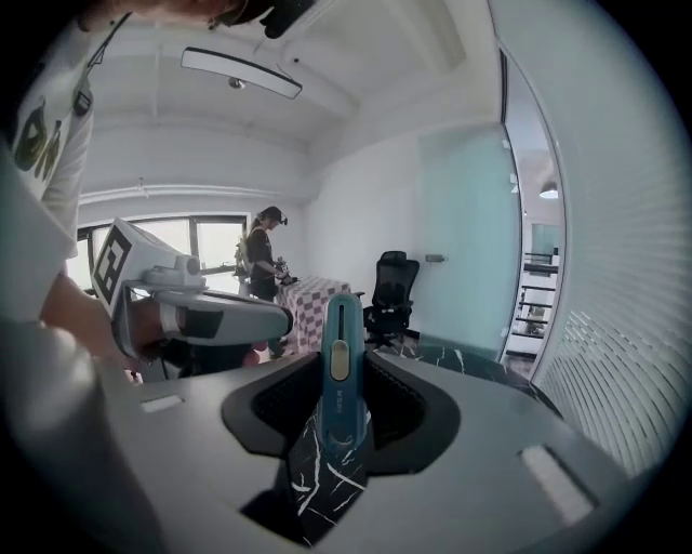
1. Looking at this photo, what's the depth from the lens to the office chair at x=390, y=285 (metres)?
The picture puts the office chair at x=390, y=285 at a depth of 1.84m.
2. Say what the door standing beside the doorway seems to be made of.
Frosted glass
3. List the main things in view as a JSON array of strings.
["blue tool with a slider", "gripper", "office chair", "table with checked cloth", "person wearing a cap", "glass door", "windows", "ceiling light"]
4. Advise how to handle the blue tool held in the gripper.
Hold it by its body and keep the slider pulled back so that any blade stays inside.
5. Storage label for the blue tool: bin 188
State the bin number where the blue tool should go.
The blue tool should go in bin 188.
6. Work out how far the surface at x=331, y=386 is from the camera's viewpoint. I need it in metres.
The camera is separated from the surface at x=331, y=386 by 0.09m.
